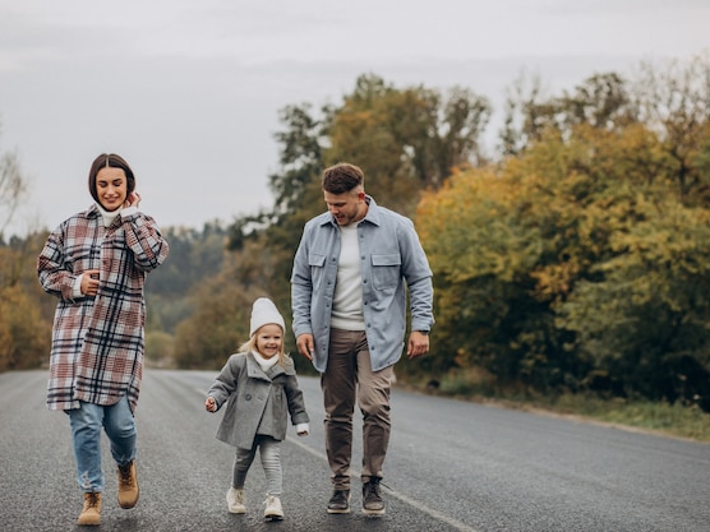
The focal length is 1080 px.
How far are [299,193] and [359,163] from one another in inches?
331

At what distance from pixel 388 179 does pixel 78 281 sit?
45218 millimetres

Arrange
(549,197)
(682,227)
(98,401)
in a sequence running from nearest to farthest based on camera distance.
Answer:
(98,401) → (682,227) → (549,197)

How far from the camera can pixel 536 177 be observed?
28957 mm

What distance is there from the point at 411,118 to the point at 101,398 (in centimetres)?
5039

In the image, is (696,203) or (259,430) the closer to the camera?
(259,430)

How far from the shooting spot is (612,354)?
2376 centimetres

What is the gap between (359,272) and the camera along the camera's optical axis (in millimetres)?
6832

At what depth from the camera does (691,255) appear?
21.3 metres

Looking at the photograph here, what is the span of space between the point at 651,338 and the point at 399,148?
3063 centimetres

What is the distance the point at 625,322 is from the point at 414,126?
1329 inches

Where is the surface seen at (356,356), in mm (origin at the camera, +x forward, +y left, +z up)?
(6828, -12, -574)

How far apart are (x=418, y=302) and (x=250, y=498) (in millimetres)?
1785

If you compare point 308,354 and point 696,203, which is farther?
point 696,203

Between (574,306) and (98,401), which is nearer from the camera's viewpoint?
(98,401)

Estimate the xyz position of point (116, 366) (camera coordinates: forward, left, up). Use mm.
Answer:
(6100, 1350, -572)

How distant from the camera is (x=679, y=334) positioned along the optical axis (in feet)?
75.4

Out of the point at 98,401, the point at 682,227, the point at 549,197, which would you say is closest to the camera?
the point at 98,401

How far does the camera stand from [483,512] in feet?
23.4

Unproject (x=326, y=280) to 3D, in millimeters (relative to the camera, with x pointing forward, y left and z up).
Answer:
(6804, 181, -89)

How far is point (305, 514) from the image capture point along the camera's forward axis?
662 centimetres

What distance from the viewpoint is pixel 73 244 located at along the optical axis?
6.19 metres

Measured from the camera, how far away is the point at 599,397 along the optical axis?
2614cm
